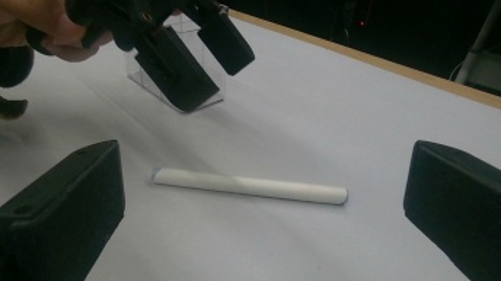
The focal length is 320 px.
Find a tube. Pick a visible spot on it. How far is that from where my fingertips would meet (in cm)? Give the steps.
Where the fingertips would meet: pixel (254, 150), depth ≈ 11.2 cm
Tube: pixel (249, 185), depth ≈ 23.9 cm
Ahead = object depth − fingertip depth = 23.9 − 11.2 = 12.7 cm
Right of the fingertips ≈ 0.6 cm
Down from the fingertips ≈ 3.4 cm
Straight-line distance = √(ahead² + right² + down²) = √(12.7² + 0.6² + 3.4²) = 13.2 cm
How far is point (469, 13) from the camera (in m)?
1.71
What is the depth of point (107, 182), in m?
0.08
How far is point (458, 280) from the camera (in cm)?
18.8
